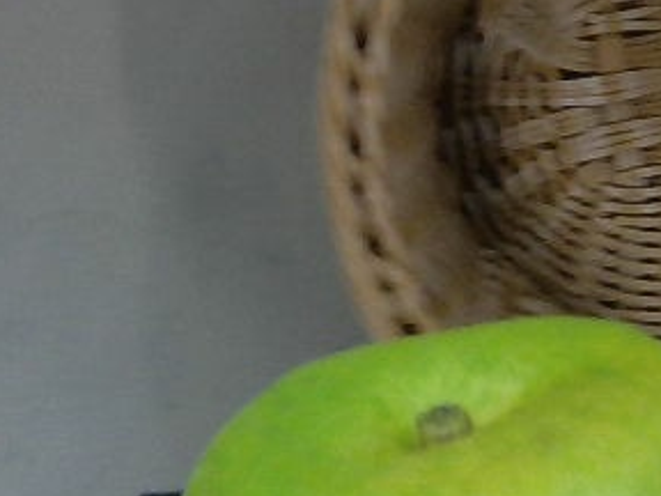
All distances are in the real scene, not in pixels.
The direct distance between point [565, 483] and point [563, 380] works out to 20 mm.
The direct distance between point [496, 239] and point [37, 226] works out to 132 mm.
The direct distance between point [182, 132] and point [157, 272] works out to 42 mm.
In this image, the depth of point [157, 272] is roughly 318 mm.
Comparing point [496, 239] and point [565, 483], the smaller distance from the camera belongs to point [565, 483].
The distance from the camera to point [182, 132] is 308 mm.
